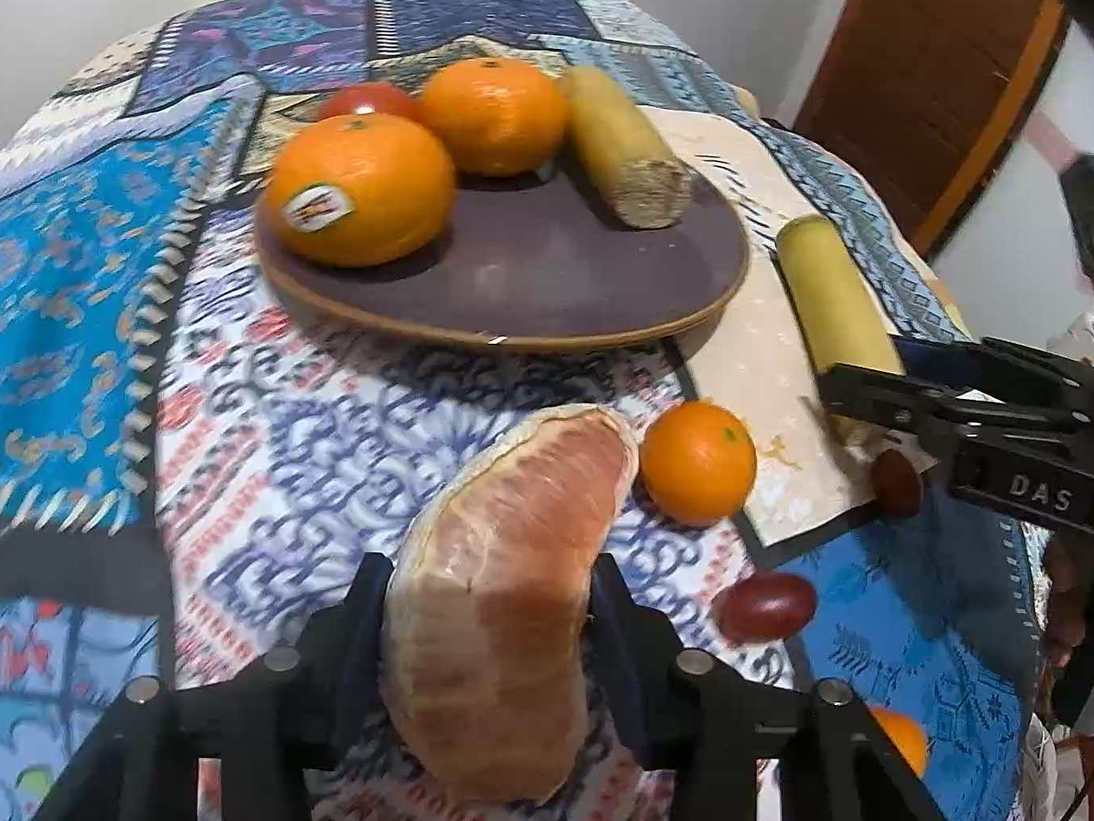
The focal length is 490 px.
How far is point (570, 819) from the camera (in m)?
0.088
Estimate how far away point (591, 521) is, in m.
0.108
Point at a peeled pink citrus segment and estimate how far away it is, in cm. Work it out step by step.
Position in the image: (487, 592)
Edges: (394, 575), (585, 612)
Apparent size = √((585 - 394)² + (612 - 575)²) = 195 px
True size ≈ 4.1 cm
Depth = focal length × true size / apparent size = 490 × 4.1 / 195 = 10.3 cm
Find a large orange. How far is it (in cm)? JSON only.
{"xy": [359, 189], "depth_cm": 12.1}
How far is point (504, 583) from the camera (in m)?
0.096
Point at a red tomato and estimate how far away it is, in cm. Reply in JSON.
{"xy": [363, 98], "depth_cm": 15.7}
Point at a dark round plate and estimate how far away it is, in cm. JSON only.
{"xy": [531, 265], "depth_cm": 16.4}
